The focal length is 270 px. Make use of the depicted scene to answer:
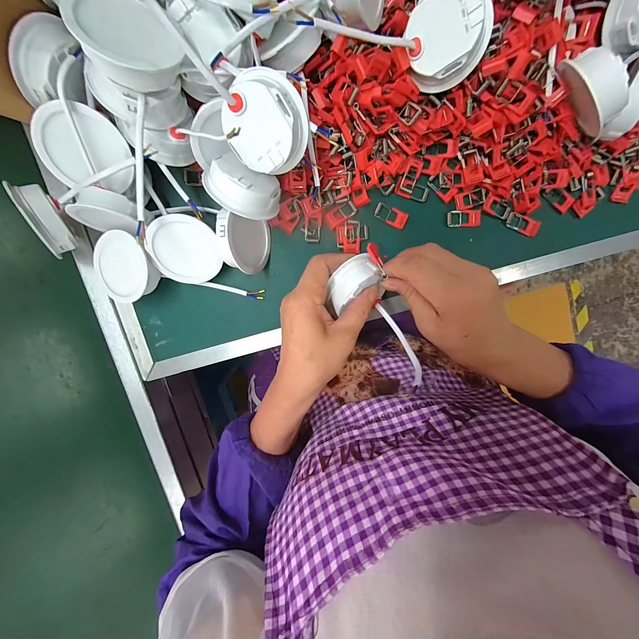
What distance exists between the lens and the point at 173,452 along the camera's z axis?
348 millimetres

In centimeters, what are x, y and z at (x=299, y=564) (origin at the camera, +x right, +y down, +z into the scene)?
(-1.2, 15.1, 16.7)

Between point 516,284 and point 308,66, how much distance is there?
3.754ft

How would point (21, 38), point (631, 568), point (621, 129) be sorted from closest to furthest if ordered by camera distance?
point (631, 568)
point (21, 38)
point (621, 129)

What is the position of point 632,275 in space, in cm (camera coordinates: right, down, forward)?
(125.4, -17.7, 108.8)

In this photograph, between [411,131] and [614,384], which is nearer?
[614,384]

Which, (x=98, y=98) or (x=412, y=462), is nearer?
(x=412, y=462)

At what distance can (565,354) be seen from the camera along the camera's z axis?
23.9 centimetres

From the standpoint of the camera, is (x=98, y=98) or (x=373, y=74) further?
(x=373, y=74)

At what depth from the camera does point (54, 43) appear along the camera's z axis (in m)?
0.207

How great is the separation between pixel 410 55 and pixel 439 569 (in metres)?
0.377

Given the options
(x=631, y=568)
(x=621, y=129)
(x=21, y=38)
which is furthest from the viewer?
(x=621, y=129)

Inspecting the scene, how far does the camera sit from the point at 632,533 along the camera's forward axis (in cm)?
14.1

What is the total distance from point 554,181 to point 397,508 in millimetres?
356

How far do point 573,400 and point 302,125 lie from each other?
318mm

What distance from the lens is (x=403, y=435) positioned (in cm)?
22.3

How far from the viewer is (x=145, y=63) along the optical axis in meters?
0.191

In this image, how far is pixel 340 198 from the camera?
0.298 metres

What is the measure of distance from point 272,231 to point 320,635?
315mm

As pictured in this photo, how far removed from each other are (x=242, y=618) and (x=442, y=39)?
459 millimetres

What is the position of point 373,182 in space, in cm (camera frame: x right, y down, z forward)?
(5.6, -14.3, 28.4)

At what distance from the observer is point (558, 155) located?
0.899 ft

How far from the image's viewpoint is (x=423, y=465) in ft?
0.606
